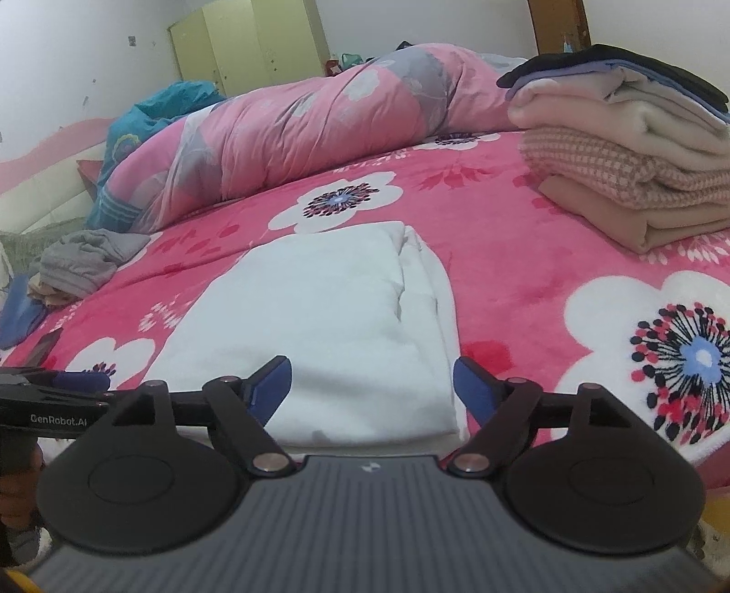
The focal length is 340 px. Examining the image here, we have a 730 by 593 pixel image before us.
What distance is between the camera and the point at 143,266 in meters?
0.619

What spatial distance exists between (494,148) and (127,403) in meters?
0.797

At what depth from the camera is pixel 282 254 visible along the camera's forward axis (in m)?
0.388

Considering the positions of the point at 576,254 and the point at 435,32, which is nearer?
the point at 576,254

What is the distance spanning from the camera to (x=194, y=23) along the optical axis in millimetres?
1719

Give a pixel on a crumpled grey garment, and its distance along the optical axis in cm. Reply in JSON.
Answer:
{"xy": [87, 265], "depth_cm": 57.9}

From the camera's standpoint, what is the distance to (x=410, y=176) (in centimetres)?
64.4

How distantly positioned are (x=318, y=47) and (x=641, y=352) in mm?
2534

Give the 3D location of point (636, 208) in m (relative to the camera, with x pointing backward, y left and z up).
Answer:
(-0.254, -0.261, 0.072)

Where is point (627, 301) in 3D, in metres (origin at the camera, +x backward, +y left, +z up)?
(-0.225, -0.213, -0.017)

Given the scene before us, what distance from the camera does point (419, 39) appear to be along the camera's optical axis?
2.130 metres

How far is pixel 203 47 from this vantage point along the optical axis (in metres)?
1.824

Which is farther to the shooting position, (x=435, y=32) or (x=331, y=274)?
(x=435, y=32)

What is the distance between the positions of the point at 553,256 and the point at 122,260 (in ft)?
2.885

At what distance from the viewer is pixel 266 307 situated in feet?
0.938

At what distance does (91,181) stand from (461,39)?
2618 mm

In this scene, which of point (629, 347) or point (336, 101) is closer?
point (629, 347)

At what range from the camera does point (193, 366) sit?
0.789 feet
